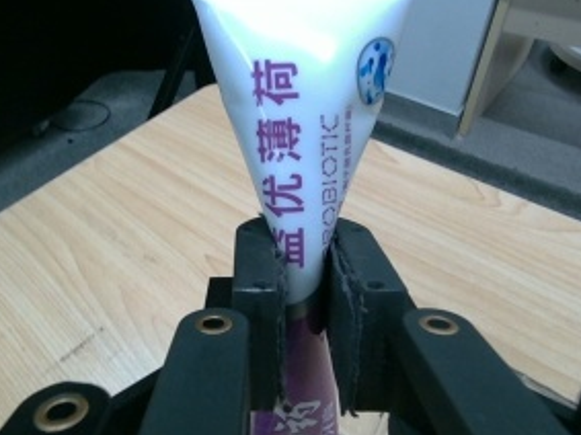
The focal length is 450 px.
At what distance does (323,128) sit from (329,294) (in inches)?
1.43

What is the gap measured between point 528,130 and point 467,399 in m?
1.547

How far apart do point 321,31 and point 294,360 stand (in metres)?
0.067

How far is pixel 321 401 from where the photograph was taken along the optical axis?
105 mm

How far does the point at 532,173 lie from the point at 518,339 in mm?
1158

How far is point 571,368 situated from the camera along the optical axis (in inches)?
9.76

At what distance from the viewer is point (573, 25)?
3.550ft

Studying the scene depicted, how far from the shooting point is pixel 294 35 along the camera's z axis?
6.9 centimetres

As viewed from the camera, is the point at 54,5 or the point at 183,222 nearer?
the point at 183,222

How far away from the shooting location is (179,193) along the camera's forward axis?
34.3 cm

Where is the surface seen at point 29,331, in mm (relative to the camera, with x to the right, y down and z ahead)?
(-158, 69, 257)

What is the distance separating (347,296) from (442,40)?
1.347m

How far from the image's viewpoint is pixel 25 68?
49.76 inches

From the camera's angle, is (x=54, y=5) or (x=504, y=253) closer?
(x=504, y=253)

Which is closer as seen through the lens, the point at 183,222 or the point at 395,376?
the point at 395,376

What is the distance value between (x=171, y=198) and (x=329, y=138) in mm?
279

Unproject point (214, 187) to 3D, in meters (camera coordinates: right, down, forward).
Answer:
(-0.060, -0.023, 0.348)

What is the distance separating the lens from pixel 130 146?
385mm

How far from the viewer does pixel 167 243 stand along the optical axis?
30.7 centimetres

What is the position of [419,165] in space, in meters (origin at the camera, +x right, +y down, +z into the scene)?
(0.103, -0.042, 0.367)

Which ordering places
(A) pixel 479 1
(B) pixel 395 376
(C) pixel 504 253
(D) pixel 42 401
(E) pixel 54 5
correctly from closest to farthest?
(D) pixel 42 401 < (B) pixel 395 376 < (C) pixel 504 253 < (A) pixel 479 1 < (E) pixel 54 5

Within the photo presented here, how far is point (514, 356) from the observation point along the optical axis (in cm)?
25.2

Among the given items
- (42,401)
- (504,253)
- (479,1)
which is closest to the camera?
(42,401)
